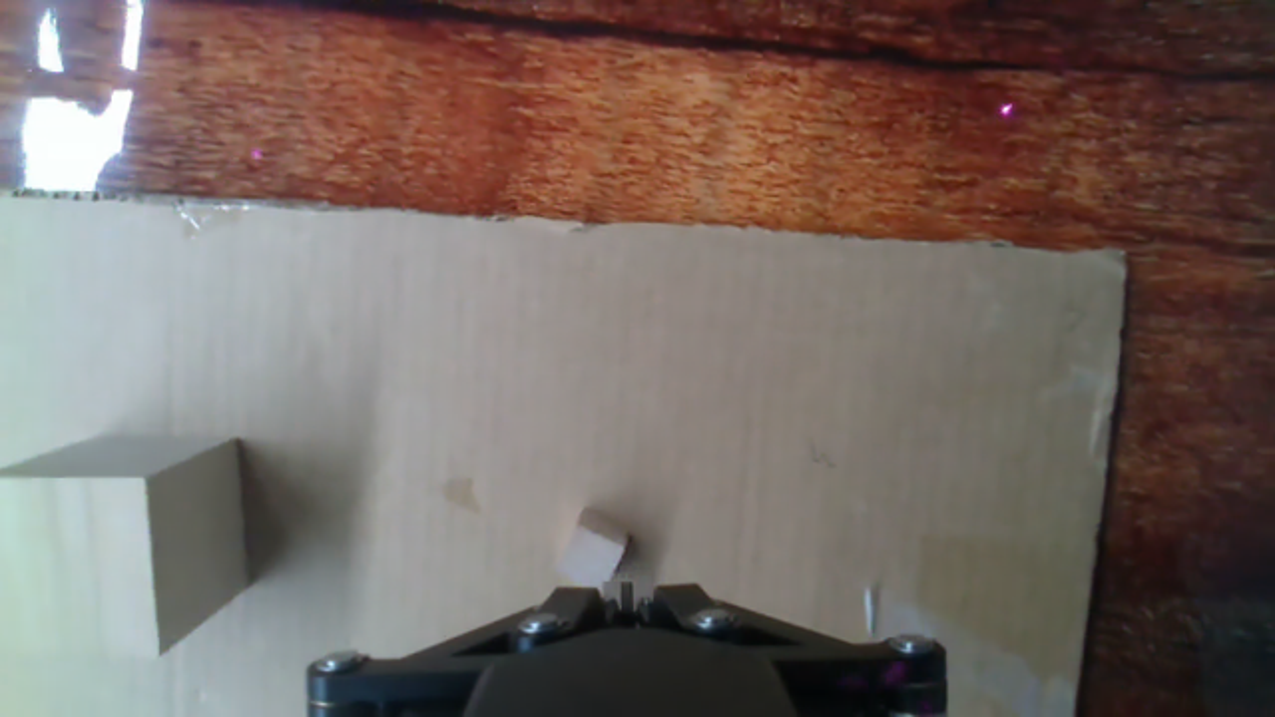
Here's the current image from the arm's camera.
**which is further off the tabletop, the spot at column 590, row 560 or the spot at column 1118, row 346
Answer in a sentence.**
The spot at column 590, row 560 is higher.

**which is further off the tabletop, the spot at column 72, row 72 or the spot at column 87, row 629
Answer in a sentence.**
It's the spot at column 87, row 629.

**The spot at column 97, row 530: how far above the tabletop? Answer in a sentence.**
It's 66mm up.

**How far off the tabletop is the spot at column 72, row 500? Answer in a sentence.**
Its height is 66mm.

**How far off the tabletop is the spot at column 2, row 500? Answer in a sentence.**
It's 66mm up.

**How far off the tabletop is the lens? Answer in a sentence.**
The camera is at 341mm.

